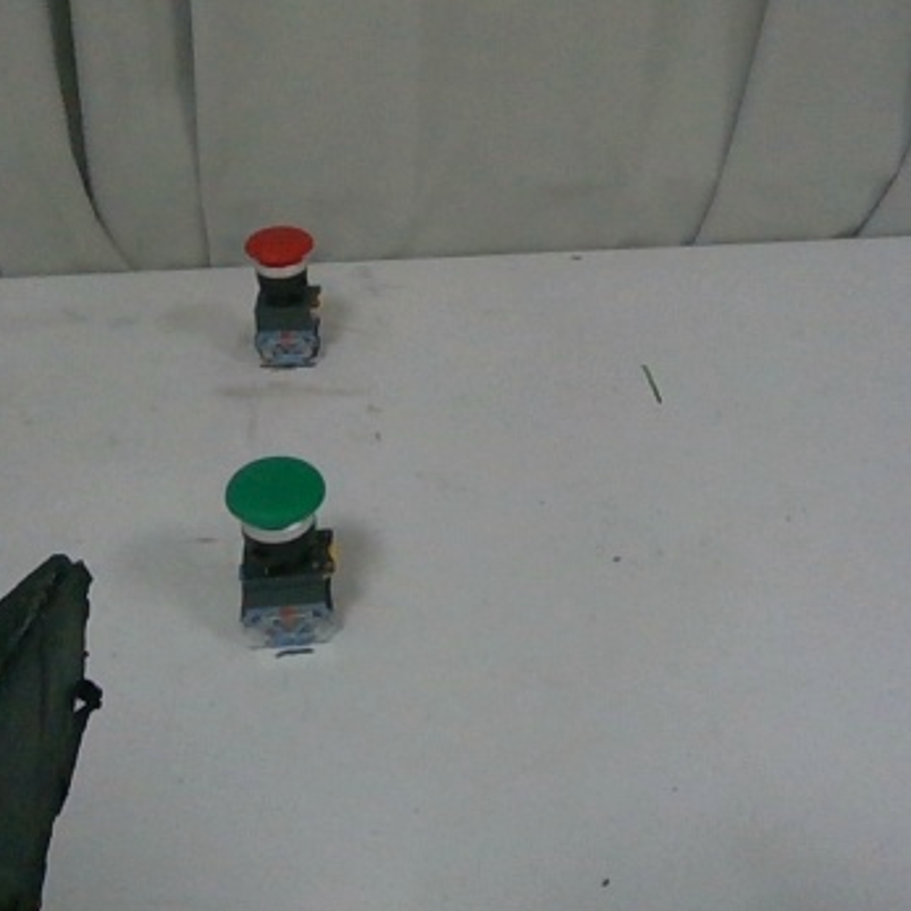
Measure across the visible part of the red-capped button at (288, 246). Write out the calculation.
Real size ≈ 3.8 cm
Edge pixels: (245, 246), (313, 246)
Apparent size = 313 − 245 = 68 px
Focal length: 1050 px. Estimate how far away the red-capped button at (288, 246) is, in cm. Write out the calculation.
Distance = focal length × real size ÷ apparent size = 1050 × 3.8 ÷ 68 = 58.7 cm
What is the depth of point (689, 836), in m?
0.352
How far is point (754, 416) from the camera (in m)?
0.558
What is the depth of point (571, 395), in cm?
57.8
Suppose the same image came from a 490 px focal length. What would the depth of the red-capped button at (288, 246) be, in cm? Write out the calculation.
Distance = focal length × real size ÷ apparent size = 490 × 3.8 ÷ 68 = 27.4 cm
